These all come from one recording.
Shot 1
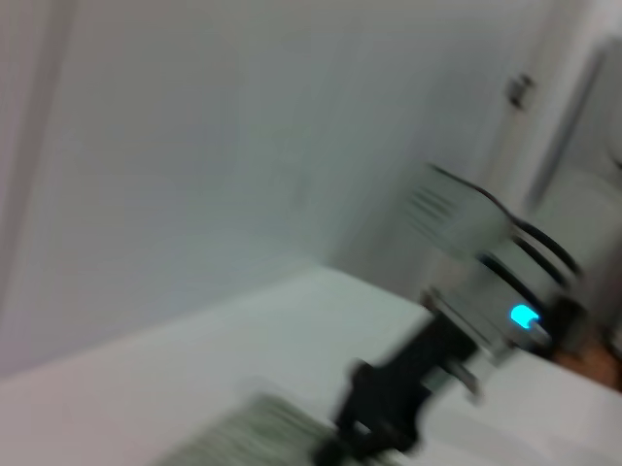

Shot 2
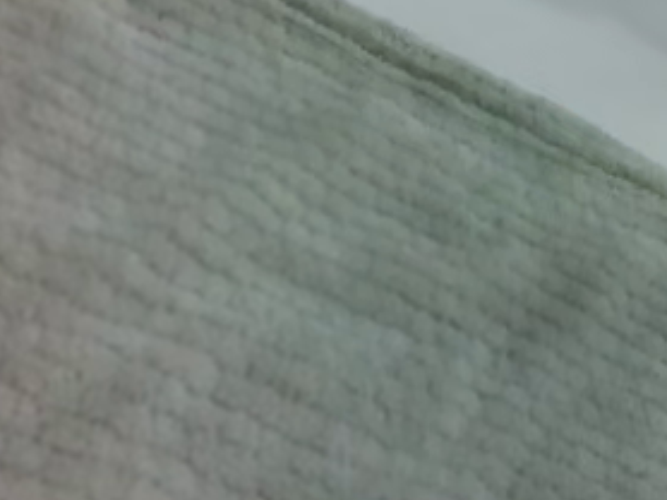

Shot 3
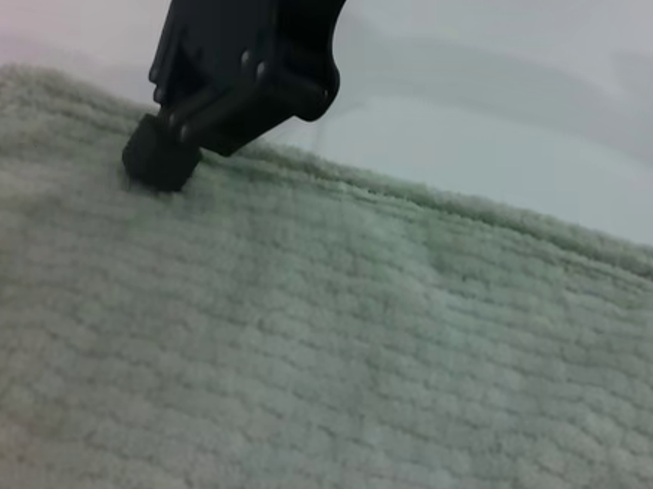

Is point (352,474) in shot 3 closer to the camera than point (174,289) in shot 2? Yes
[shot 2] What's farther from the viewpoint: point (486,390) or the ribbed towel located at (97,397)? Point (486,390)
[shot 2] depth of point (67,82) 361 mm
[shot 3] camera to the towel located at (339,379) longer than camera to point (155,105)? No
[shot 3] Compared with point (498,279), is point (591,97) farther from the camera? Yes
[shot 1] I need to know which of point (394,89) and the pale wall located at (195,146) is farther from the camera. Point (394,89)
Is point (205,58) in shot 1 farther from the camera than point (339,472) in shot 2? Yes
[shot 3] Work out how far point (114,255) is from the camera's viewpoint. 278 mm
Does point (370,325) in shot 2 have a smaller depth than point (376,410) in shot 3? No
